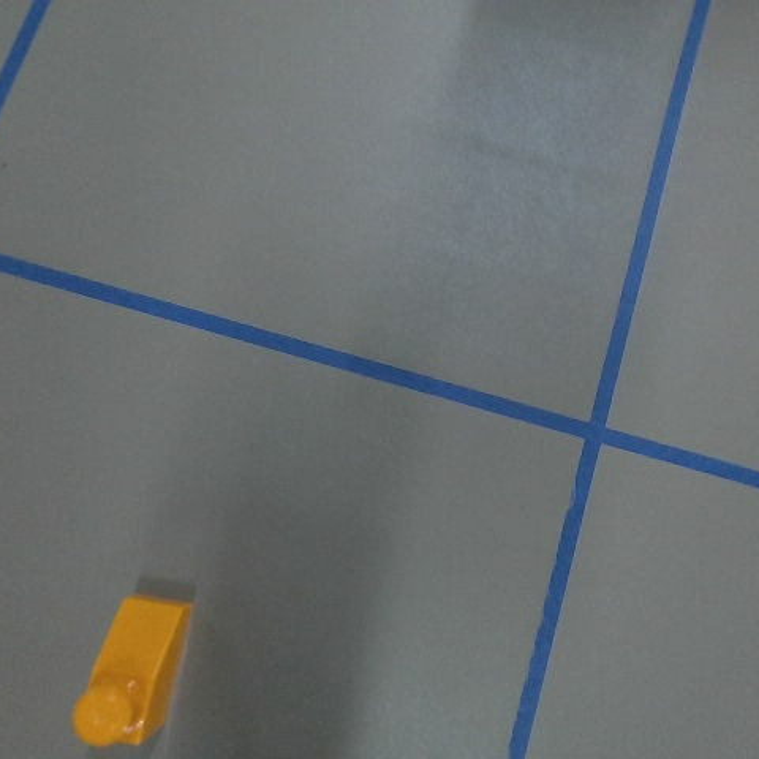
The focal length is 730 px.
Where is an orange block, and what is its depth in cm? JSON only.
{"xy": [122, 707], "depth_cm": 33.9}
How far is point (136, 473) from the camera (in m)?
0.409
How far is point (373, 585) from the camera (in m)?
0.408
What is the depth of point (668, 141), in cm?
47.1
